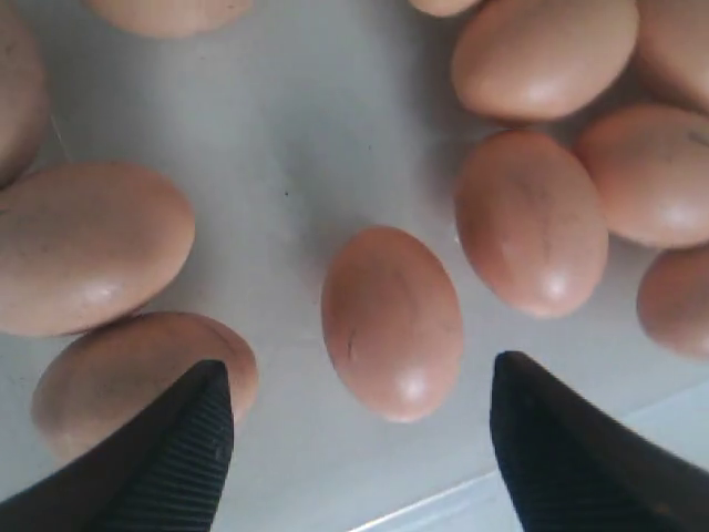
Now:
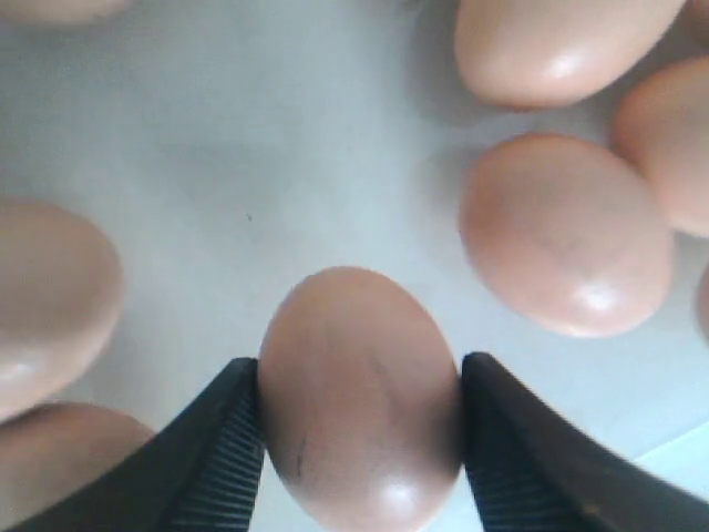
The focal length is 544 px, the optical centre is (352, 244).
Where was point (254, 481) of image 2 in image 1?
on the gripper
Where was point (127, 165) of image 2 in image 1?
[201, 144]
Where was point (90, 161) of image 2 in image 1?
[172, 137]
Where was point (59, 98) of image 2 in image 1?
[155, 84]
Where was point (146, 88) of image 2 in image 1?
[225, 84]
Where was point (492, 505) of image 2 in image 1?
on the gripper
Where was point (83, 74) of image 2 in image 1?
[177, 68]
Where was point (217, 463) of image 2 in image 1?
on the gripper
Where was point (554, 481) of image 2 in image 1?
on the gripper
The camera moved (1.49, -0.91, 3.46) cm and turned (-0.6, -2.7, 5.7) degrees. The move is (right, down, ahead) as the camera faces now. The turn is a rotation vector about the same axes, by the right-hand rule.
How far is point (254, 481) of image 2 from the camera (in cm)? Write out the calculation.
Same point in image 1: it moves with the camera, so can't triangulate
Depth ~ 10.9 cm
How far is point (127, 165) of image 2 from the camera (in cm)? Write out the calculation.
Same point in image 1: (201, 144)
Lens distortion: small
Without the rotation = (201, 144) rotated by (0.6, 2.7, -5.7) degrees = (219, 153)
Shift in x = 219 - 127 = 92 px
Pixels from centre = 219 - 352 = -133 px
Depth = (focal length * move right - pixels from centre * move ahead) / shift = (544 * 1.49 - (-133) * 3.46) / 92 = (810.56 - (-460.18)) / 92 = 1270.74 / 92 = 13.8 cm
